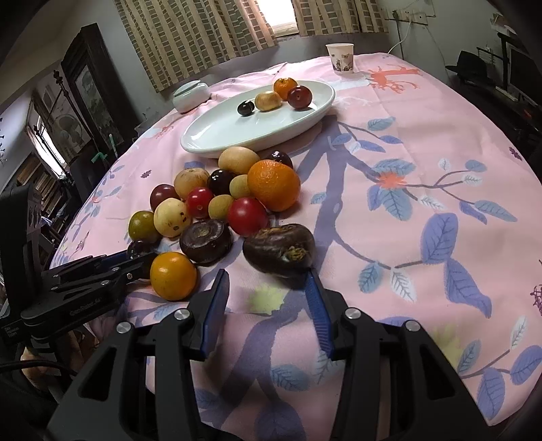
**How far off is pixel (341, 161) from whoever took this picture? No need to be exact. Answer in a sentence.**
Looking through the camera, pixel (341, 161) is about 20 cm away.

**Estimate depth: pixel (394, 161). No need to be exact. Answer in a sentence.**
The distance from the camera to pixel (394, 161) is 17 cm.

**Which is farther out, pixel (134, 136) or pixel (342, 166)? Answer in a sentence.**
Depth comparison of pixel (134, 136) and pixel (342, 166): the farther is pixel (134, 136).

